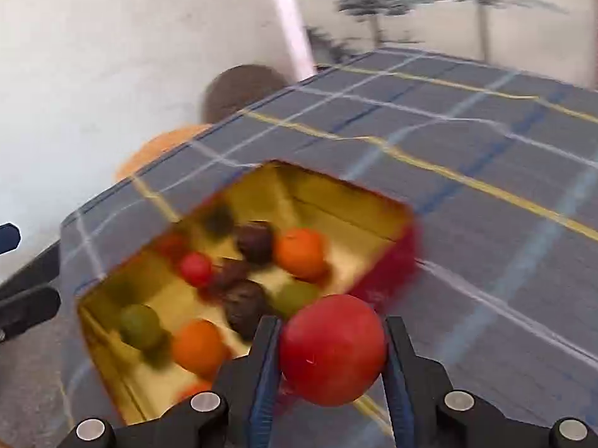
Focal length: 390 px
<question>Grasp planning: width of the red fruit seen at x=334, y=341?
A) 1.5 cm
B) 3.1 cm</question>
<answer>B</answer>
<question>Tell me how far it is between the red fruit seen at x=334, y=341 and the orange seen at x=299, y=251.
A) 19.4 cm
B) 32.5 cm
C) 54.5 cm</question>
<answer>A</answer>
